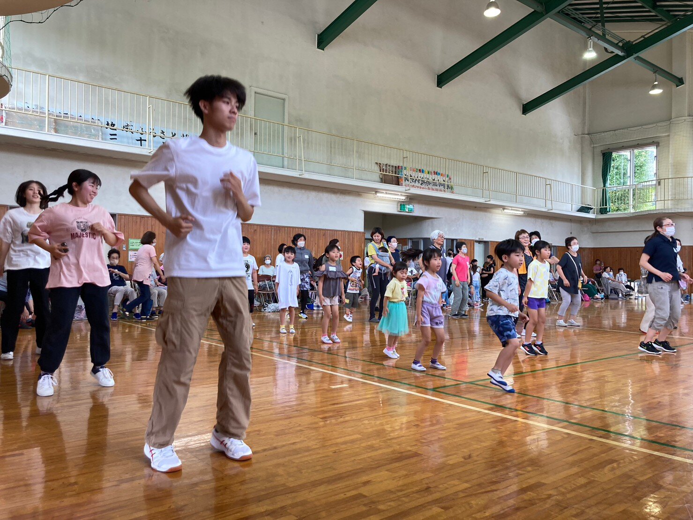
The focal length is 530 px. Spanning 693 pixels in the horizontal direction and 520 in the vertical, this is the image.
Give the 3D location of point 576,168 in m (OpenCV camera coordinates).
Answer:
(10.38, -4.12, 23.88)

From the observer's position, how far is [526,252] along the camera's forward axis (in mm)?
7508

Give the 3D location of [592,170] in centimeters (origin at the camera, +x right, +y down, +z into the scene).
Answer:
(1123, -409, 2417)

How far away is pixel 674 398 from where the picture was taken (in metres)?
4.19

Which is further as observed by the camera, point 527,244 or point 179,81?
point 179,81

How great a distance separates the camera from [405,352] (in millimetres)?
6270

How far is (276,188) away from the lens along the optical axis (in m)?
14.3

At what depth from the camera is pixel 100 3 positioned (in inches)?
464

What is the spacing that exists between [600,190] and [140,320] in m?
21.6

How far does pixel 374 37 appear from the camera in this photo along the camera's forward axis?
16922mm

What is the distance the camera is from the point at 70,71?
1138cm

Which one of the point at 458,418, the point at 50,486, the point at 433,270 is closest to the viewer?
the point at 50,486

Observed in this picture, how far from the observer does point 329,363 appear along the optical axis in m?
5.49

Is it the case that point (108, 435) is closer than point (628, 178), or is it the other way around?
point (108, 435)

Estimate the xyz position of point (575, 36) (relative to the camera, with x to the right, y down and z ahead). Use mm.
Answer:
(10180, -9930, 23562)

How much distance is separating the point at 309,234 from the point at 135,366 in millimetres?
10063

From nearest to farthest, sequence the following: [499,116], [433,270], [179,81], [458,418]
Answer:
1. [458,418]
2. [433,270]
3. [179,81]
4. [499,116]

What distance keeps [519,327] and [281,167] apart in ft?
31.4

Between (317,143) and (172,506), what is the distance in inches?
554

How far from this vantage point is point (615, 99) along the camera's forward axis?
23297 millimetres

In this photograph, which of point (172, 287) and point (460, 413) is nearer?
point (172, 287)

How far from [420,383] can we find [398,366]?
0.76 metres

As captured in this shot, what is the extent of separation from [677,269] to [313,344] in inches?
177
